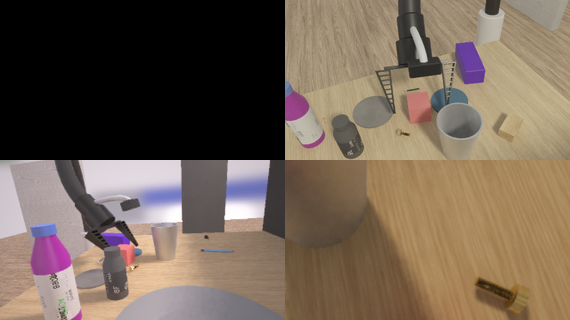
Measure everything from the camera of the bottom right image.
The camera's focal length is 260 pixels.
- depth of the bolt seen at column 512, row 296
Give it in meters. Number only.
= 0.141
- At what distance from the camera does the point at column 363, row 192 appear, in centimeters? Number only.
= 12.7
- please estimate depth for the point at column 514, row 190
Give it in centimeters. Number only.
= 17.3
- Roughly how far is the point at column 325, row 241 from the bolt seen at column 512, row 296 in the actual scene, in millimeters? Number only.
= 102
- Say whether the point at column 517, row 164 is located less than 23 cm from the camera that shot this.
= Yes.
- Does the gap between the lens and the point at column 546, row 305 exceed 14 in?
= No.
